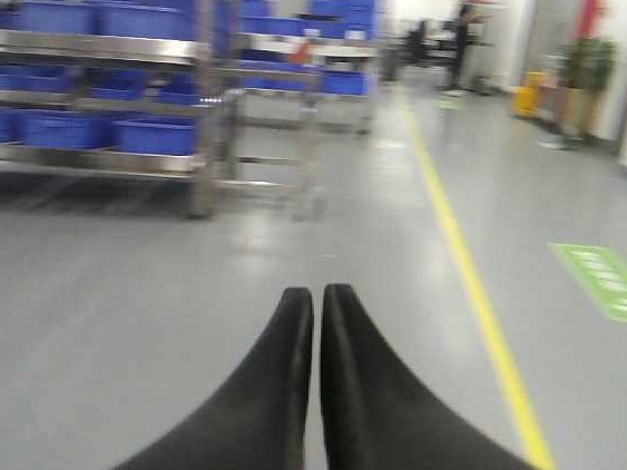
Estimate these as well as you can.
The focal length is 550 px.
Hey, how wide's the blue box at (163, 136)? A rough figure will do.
0.2 m
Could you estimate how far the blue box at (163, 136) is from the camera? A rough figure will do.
2.7 m
